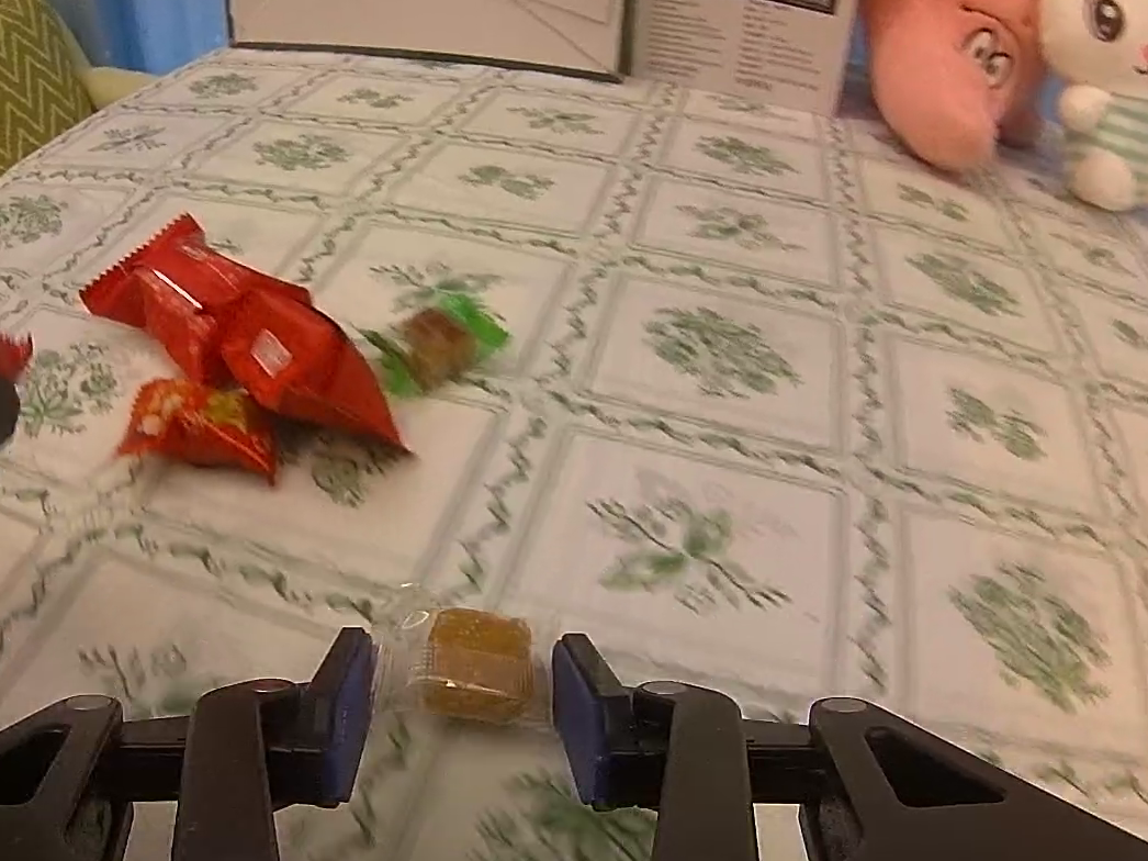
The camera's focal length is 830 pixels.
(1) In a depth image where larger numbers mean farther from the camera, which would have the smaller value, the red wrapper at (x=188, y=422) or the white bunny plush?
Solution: the red wrapper
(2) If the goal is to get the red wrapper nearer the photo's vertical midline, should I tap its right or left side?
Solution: left
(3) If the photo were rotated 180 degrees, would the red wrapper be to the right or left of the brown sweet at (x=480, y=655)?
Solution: right
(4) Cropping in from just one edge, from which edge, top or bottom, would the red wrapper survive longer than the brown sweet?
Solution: bottom
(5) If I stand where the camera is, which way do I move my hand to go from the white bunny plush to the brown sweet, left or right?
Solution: left
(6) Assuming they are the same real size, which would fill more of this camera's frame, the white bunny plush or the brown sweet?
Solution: the brown sweet
